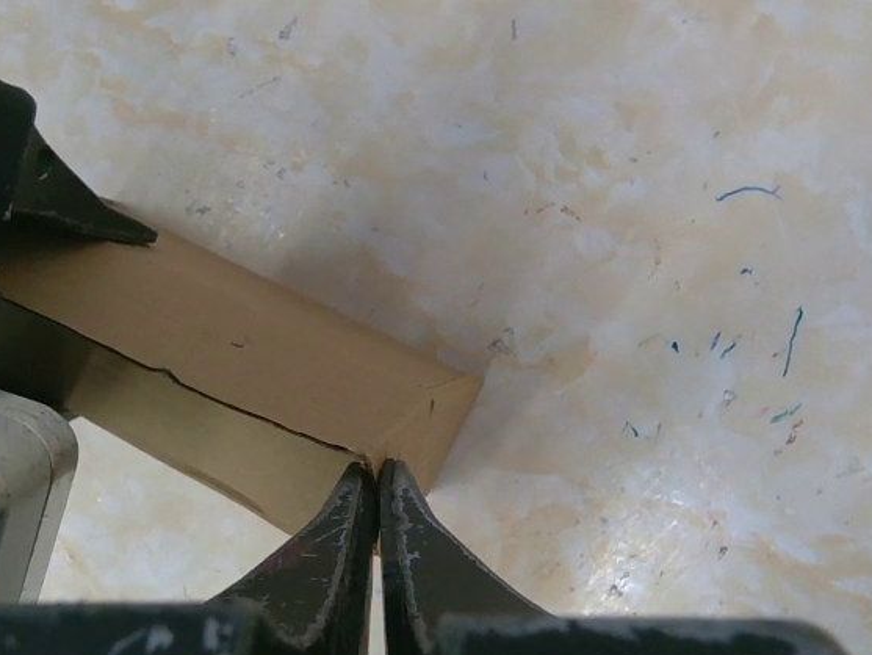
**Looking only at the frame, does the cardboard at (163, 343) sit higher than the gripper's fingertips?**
yes

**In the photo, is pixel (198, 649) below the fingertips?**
yes

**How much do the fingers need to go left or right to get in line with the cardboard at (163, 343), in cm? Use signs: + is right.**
-6

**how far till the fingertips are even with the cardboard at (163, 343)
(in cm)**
4

